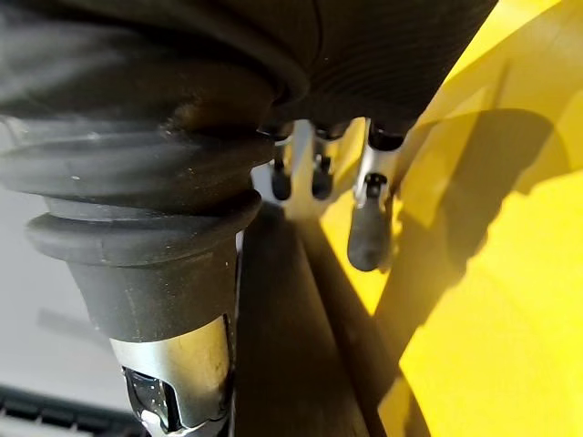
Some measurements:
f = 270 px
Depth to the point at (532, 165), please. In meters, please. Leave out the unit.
0.081
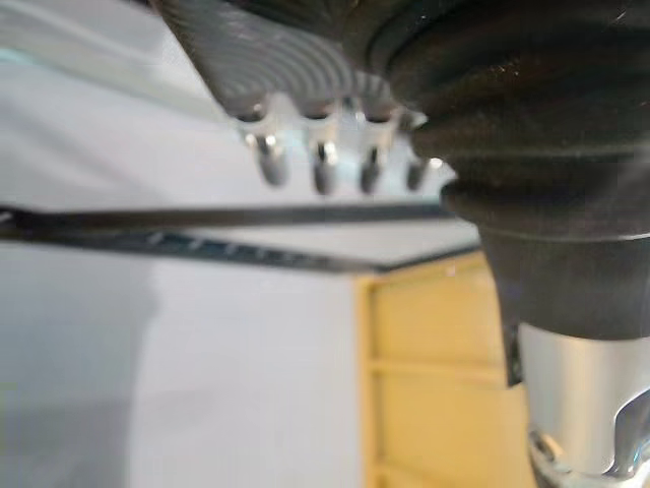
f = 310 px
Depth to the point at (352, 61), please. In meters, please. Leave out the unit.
0.068
